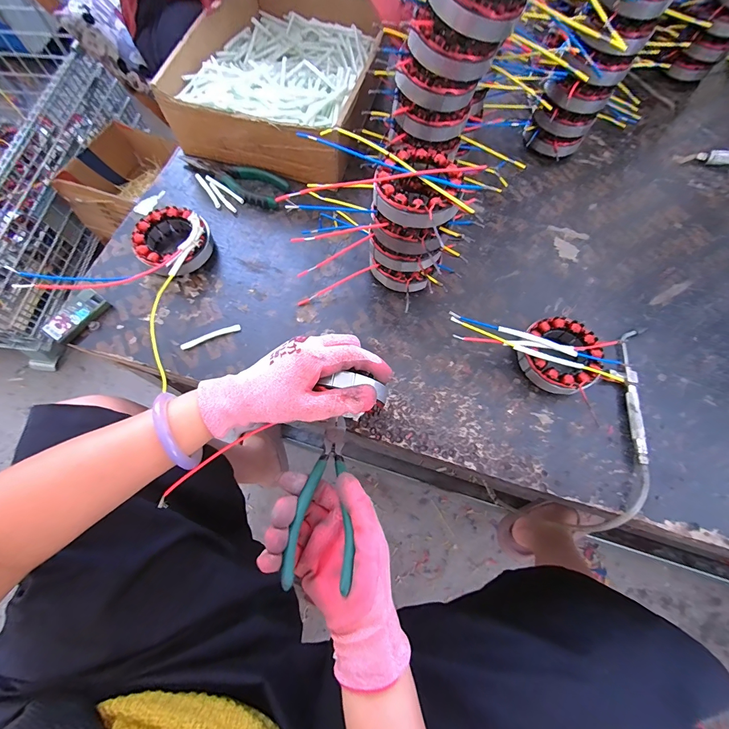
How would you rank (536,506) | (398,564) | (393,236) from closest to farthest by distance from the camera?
(393,236) < (536,506) < (398,564)

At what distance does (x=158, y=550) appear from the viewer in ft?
1.125

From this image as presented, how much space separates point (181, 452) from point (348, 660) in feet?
0.685

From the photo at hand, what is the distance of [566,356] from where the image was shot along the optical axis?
0.379m

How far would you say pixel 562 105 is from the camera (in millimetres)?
460

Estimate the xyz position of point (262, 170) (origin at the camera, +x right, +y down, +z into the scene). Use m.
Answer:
(-0.142, -0.271, 0.479)

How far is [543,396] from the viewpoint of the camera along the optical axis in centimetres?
39.3

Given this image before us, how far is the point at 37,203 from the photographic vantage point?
0.814m

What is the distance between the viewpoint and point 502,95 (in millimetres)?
484

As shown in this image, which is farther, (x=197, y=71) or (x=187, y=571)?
(x=197, y=71)

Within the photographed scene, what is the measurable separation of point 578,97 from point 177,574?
74.4cm

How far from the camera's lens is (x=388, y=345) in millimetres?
408

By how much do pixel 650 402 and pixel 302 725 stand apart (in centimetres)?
48.8

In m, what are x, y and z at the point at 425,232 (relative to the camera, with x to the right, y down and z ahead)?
(0.060, -0.131, 0.342)

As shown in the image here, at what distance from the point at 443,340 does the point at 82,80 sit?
117.4cm

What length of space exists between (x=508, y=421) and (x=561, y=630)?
0.237 metres

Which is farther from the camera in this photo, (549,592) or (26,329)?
(26,329)

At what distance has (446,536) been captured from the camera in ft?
2.723

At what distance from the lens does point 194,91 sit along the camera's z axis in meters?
0.454

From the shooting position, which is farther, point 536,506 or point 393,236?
point 536,506

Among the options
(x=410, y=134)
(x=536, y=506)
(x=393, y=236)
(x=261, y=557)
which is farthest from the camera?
(x=536, y=506)

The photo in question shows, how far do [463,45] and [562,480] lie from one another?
429mm

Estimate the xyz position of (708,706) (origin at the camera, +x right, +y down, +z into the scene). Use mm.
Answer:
(295, 294, 295)
